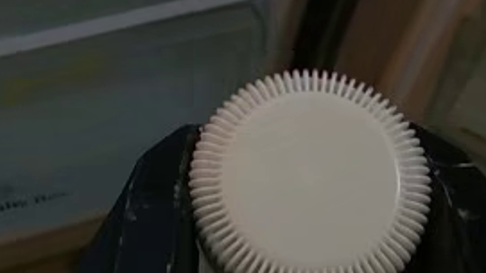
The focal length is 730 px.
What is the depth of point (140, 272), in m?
0.073
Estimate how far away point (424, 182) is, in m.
0.085
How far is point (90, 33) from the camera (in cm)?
38.0
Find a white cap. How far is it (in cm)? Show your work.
Position in the image: (309, 167)
Edge pixels: (190, 191), (429, 191)
Apparent size = 429 - 190 = 239 px
Real size ≈ 2.7 cm
Depth = focal length × real size / apparent size = 730 × 2.7 / 239 = 8.2 cm
